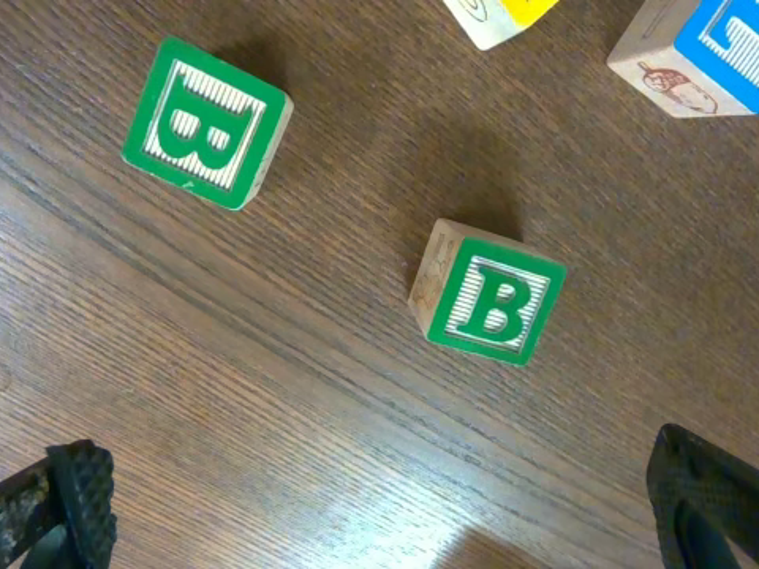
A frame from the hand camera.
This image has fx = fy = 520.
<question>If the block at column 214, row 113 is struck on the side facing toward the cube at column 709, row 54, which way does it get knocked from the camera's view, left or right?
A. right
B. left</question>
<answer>B</answer>
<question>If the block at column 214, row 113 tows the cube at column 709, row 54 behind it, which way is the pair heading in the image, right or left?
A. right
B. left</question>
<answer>B</answer>
